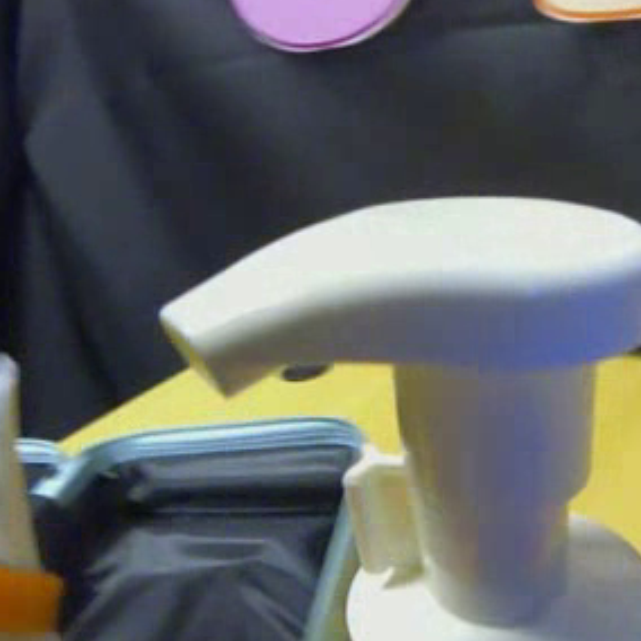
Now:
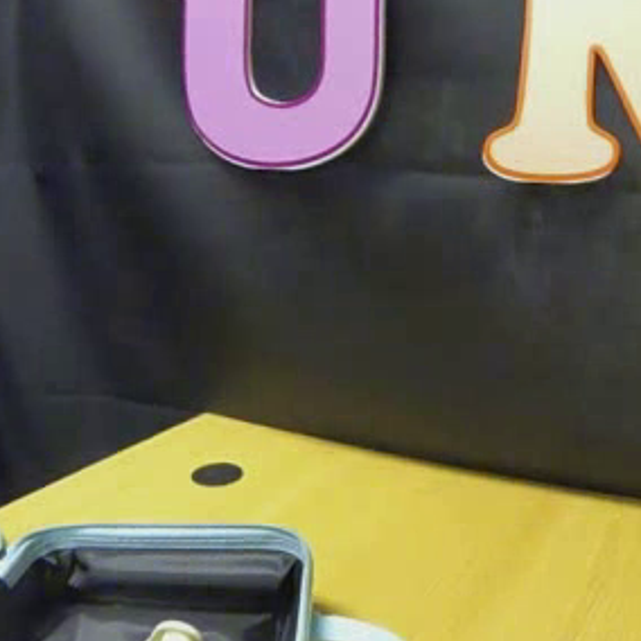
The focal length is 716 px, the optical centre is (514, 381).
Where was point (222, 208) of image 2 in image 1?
[284, 98]
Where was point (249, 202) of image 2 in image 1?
[310, 87]
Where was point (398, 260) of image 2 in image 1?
[470, 126]
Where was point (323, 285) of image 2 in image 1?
[397, 163]
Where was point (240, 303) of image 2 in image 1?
[316, 193]
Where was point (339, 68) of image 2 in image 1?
out of view
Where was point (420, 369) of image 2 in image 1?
hidden
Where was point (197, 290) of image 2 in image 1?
[272, 186]
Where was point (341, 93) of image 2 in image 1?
out of view
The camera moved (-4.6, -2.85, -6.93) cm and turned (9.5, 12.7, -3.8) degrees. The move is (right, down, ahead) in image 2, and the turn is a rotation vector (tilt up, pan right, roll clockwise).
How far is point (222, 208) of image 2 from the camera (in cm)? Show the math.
Match in image 1: (284, 98)
Lens distortion: too large to triangulate
Estimated depth ~ 69.0 cm
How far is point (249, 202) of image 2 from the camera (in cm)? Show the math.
Match in image 1: (310, 87)
Lens distortion: too large to triangulate
Estimated depth ~ 68.1 cm
